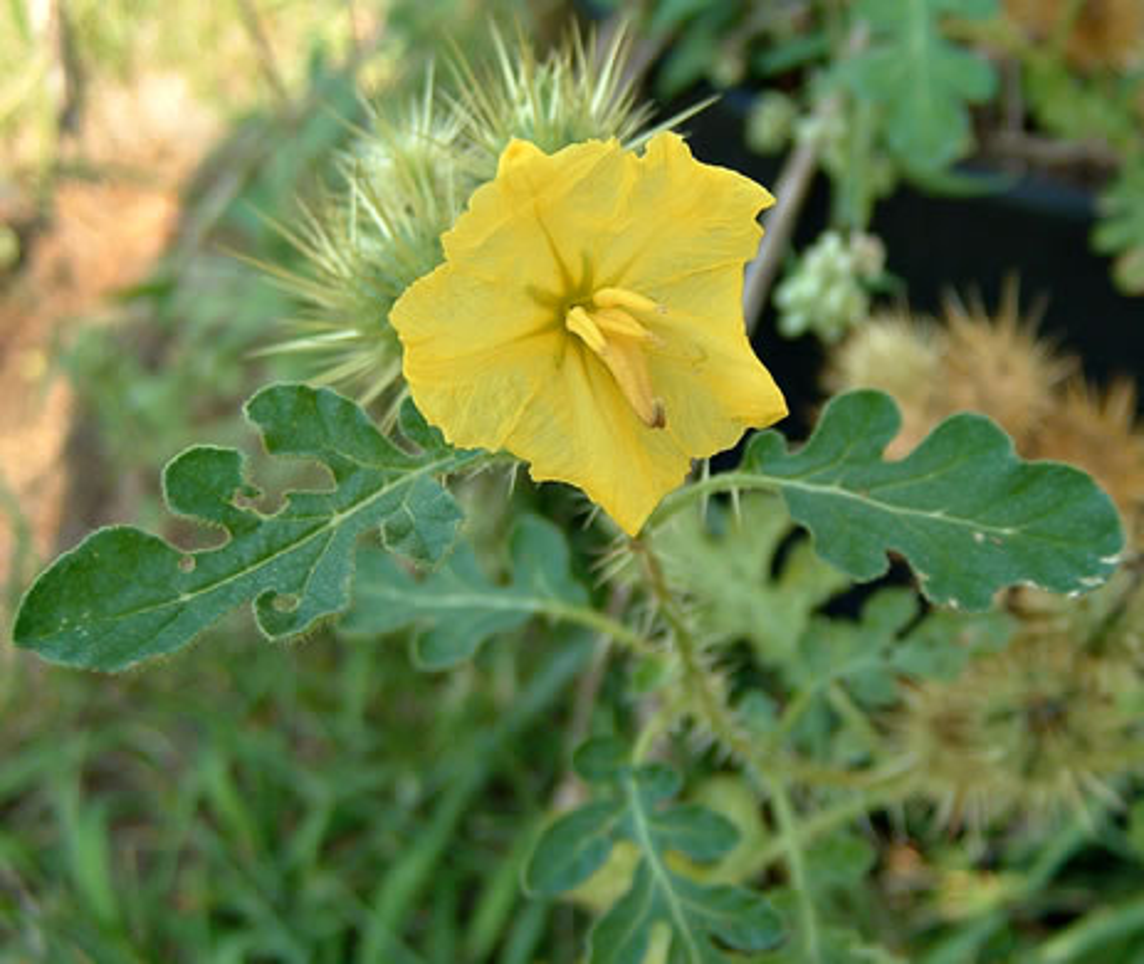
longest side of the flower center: 1.1 centimeters
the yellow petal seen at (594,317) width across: 2.6 centimeters
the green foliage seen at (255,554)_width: 1.5 centimeters
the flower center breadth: 0.6 centimeters
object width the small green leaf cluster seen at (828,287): 1.1 centimeters
